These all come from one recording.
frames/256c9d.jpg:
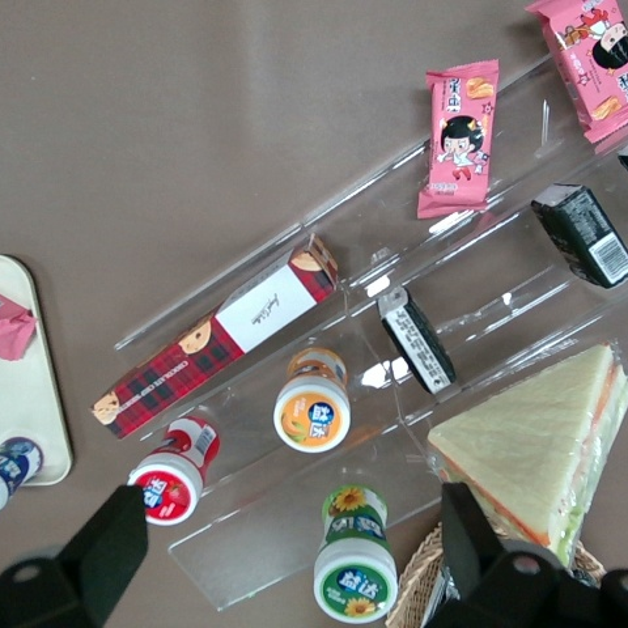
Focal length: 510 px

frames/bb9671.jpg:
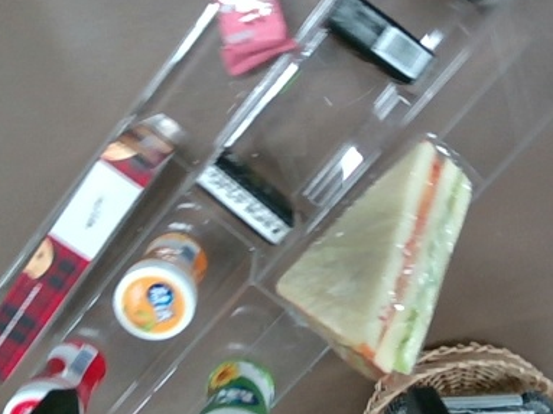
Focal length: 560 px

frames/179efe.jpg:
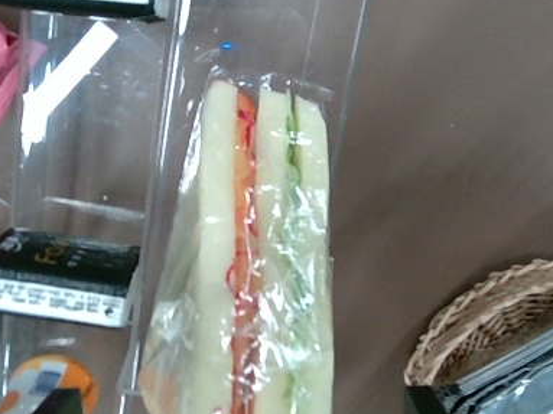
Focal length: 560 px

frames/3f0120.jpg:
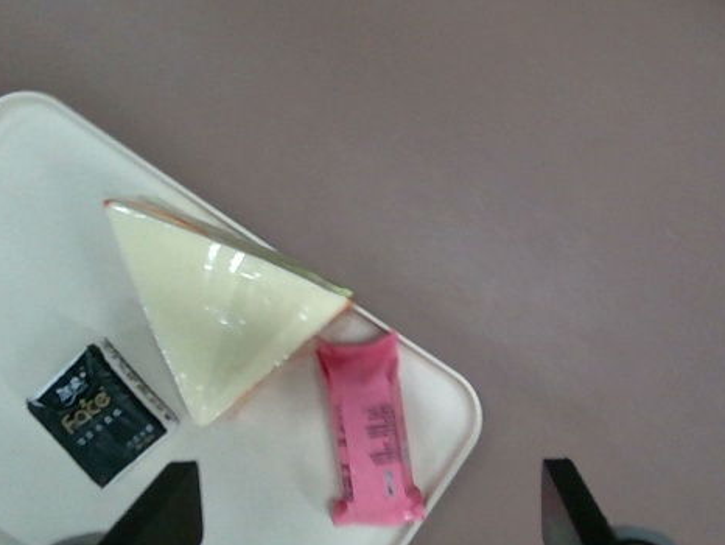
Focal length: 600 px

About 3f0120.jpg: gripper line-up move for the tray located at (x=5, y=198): Left 260mm; up 64mm.
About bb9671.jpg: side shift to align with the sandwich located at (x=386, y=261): Right 67mm.
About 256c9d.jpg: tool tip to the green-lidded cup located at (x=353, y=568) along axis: 149mm.
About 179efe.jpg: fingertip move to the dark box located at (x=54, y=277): Left 98mm; up 4mm; forward 105mm.
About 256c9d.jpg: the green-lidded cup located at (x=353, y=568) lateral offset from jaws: Right 24mm.
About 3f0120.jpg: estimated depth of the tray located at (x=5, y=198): 390mm.
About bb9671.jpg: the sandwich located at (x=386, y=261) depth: 313mm.
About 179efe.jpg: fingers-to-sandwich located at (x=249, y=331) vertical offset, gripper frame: Up 10mm.
